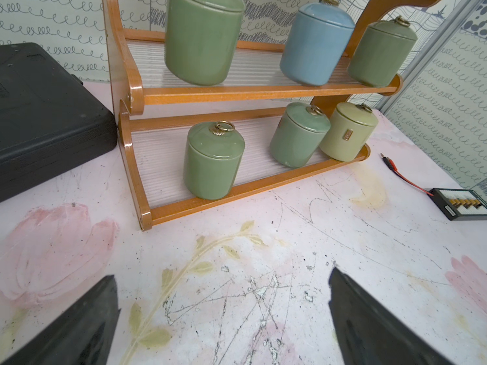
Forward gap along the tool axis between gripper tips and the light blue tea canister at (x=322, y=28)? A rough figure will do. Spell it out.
Twenty-four centimetres
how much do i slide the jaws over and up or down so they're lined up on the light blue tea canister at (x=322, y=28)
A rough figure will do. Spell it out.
Right by twelve centimetres, up by ten centimetres
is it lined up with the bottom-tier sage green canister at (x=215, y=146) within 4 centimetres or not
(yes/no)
Yes
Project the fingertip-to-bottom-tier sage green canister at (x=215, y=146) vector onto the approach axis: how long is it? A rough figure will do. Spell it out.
Eighteen centimetres
